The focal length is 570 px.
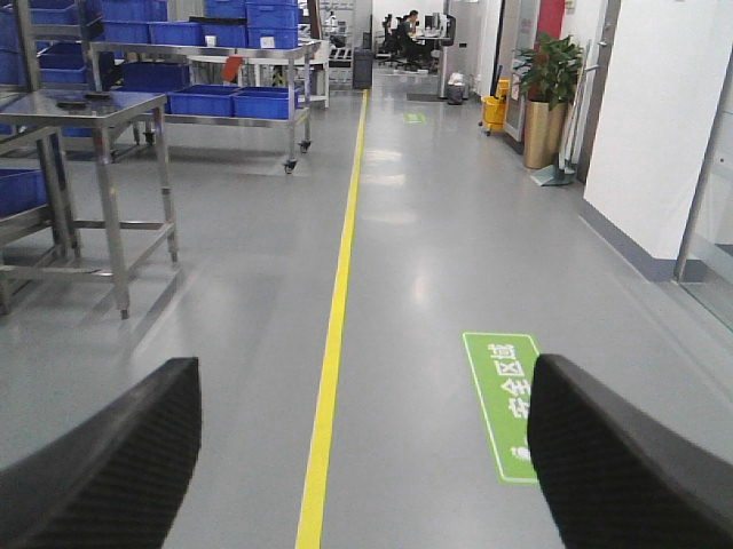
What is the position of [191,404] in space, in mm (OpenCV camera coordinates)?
(-31, 27, 102)

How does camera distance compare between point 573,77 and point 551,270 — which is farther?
point 573,77

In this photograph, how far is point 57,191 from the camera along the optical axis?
2602 mm

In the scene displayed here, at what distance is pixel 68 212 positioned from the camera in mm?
2659

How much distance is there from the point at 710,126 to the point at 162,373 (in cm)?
284.4

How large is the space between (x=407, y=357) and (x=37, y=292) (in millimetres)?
1573

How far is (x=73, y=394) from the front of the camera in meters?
1.765

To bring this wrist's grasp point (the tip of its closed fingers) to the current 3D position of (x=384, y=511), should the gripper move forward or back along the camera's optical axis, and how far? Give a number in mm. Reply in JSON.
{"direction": "forward", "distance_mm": 1265}

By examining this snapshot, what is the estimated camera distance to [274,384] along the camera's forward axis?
1.842 metres

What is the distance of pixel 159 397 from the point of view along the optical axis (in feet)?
0.318

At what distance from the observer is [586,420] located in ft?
0.303

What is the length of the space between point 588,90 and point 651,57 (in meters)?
1.416

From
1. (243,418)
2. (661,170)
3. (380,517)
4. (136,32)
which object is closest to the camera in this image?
(380,517)

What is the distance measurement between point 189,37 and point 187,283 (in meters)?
2.315

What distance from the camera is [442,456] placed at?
5.145 ft

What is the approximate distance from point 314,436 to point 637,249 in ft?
6.625

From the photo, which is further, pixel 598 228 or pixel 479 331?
pixel 598 228

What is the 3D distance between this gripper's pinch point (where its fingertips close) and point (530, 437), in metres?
0.038

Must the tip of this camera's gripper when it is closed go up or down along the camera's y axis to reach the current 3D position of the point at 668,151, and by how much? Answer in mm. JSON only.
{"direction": "up", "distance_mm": 513}

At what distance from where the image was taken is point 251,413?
170.6 centimetres

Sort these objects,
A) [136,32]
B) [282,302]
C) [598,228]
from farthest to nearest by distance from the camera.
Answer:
[136,32], [598,228], [282,302]

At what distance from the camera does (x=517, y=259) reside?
2913 millimetres

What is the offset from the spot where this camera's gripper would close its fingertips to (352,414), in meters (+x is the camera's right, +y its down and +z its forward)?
(-0.045, 0.449, 1.597)

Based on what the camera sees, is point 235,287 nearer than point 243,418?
No

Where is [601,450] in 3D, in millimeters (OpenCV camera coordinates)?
(35, 29, 86)

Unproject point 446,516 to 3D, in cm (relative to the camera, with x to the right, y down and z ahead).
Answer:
(19.1, 63.0, 138.2)

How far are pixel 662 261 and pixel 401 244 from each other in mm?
1257
